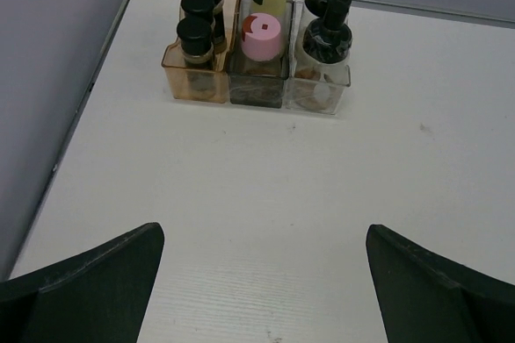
Prompt: Is the closest approach of the TCP's axis to the narrow dark black-capped bottle at (x=194, y=31) within 5 cm?
Response: no

Prompt: Would the hand remain short of the narrow dark black-capped bottle at (x=194, y=31) following a 70 cm forward move along its axis?
Response: no

